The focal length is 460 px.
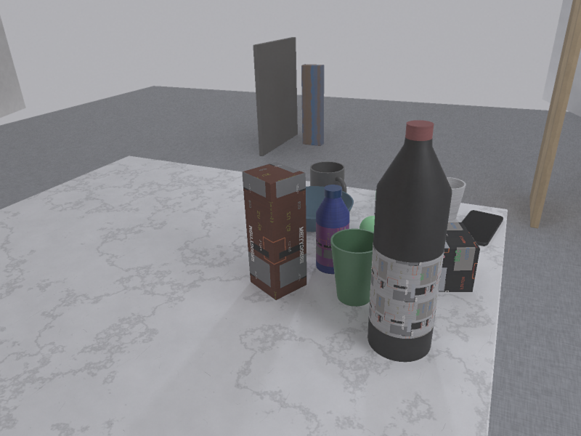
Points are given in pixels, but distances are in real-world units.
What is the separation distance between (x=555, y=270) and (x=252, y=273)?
5.636 ft

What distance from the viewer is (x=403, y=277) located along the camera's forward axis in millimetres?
554

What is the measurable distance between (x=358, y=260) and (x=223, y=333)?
0.742 feet

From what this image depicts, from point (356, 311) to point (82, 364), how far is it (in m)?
0.400

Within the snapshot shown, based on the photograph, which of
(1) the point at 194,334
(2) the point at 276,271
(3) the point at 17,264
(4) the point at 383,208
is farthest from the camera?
(3) the point at 17,264

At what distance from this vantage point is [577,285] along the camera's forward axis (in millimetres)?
1875

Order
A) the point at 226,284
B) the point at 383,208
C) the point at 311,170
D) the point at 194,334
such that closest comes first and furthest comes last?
1. the point at 383,208
2. the point at 194,334
3. the point at 226,284
4. the point at 311,170

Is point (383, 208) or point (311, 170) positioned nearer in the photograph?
point (383, 208)

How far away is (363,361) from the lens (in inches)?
24.13

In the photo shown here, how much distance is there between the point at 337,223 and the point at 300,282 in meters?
0.117

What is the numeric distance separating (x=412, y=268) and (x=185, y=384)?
0.322 m

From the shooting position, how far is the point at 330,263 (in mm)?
798

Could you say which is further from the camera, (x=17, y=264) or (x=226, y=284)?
(x=17, y=264)

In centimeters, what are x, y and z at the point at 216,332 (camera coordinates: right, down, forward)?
(-10.9, 16.9, 67.4)

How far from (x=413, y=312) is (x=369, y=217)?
0.339 meters

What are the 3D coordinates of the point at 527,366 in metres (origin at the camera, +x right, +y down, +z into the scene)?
(0.770, 0.482, 1.481)

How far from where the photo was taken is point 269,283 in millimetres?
739

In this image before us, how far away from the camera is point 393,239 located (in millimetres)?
539

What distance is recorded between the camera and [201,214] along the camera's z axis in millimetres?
1048

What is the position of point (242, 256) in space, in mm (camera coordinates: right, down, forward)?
(-91, 73, 872)

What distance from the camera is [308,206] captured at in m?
1.033

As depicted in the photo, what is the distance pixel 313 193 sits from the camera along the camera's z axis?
1040 mm

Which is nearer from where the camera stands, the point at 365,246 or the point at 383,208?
the point at 383,208
